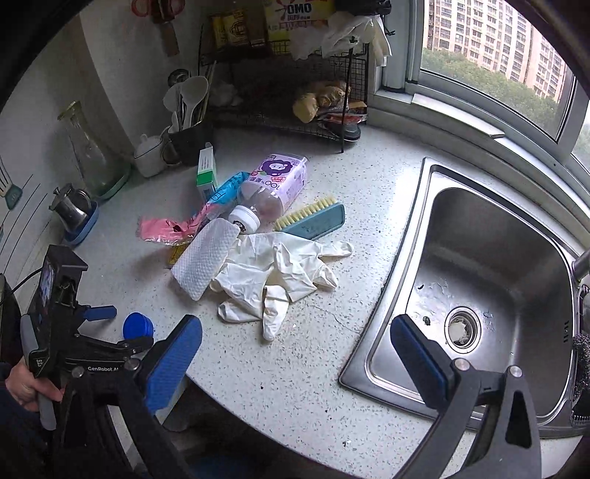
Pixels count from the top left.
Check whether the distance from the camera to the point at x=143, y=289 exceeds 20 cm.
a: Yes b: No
a
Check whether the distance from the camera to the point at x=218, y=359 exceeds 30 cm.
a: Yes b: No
b
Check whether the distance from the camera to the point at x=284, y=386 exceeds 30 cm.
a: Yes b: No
b
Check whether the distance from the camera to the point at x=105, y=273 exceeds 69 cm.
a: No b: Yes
a
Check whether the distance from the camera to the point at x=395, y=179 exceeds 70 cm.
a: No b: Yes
a
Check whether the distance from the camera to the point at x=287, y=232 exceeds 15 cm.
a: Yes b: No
a
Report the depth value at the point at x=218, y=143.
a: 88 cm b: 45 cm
b
